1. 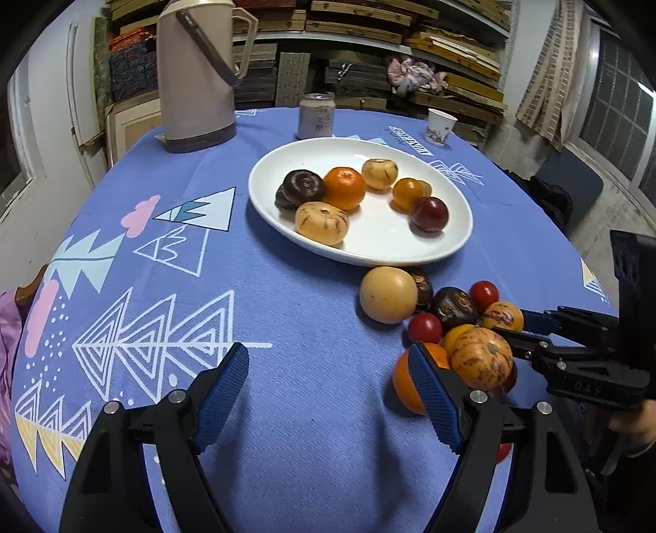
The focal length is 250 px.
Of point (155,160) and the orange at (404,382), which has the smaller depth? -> The orange at (404,382) is closest.
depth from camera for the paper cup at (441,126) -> Depth: 47cm.
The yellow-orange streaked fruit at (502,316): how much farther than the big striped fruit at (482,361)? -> 4cm farther.
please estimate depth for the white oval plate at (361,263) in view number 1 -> It's roughly 19cm from the lens.
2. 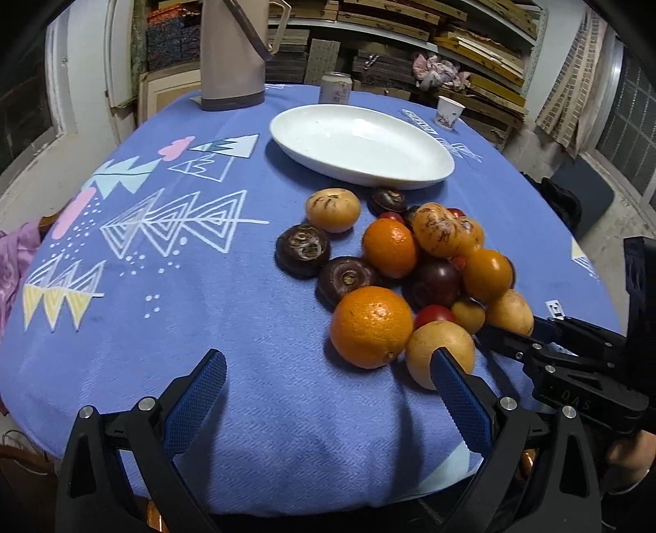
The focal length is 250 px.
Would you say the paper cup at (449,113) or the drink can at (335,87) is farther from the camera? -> That would be the paper cup.
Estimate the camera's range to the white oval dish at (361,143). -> Approximately 34cm.
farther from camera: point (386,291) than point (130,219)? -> No.
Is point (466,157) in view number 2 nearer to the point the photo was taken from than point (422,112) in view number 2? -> Yes.
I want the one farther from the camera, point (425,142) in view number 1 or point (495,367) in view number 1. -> Looks like point (425,142) in view number 1.
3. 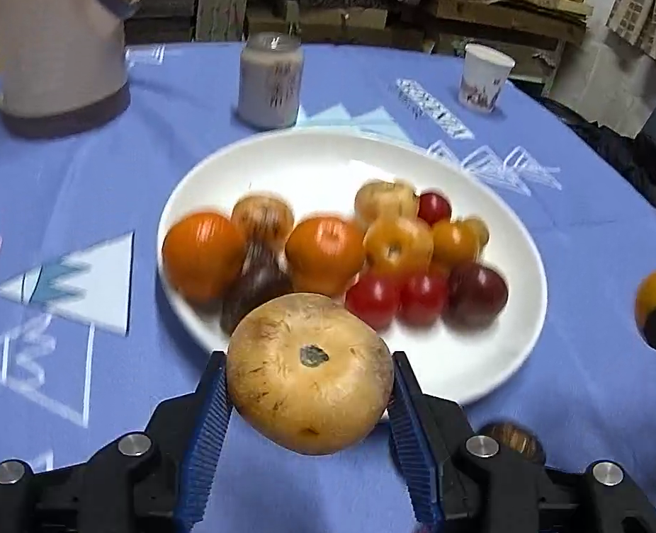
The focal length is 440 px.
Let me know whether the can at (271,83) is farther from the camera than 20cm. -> Yes.
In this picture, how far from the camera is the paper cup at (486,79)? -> 52cm, roughly.
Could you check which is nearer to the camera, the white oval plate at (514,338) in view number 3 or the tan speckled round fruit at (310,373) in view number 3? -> The tan speckled round fruit, by the look of it.
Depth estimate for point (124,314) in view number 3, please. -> 24cm or so.
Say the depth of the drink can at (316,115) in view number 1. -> Close to 37cm.
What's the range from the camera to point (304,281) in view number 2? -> Close to 18cm.
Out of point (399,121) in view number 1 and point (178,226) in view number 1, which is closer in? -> Looks like point (178,226) in view number 1.
